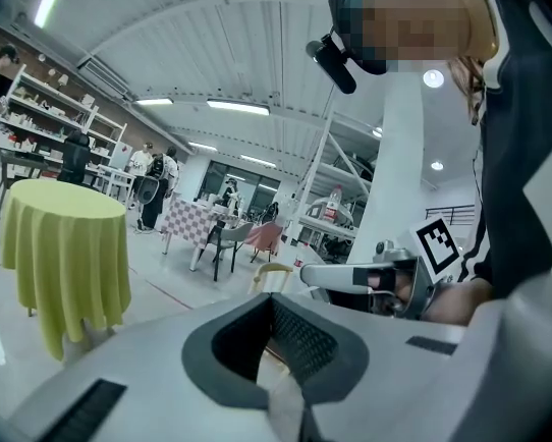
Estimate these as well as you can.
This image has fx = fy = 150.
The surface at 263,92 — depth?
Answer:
209.4cm.
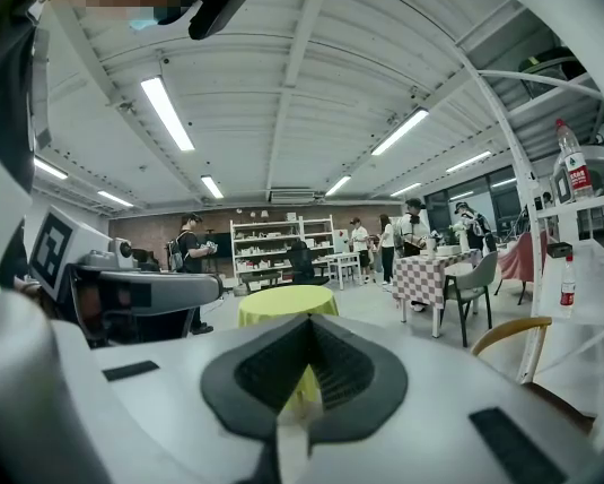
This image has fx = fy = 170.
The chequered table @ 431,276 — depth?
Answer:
125.7cm.
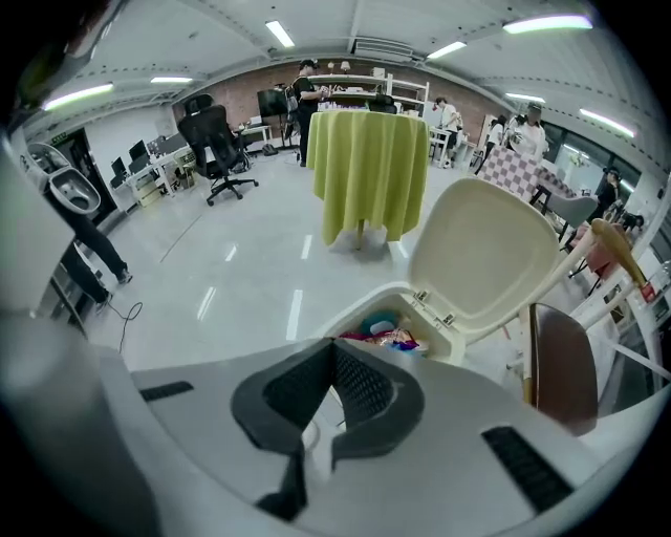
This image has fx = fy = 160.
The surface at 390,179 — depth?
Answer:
63.6cm.
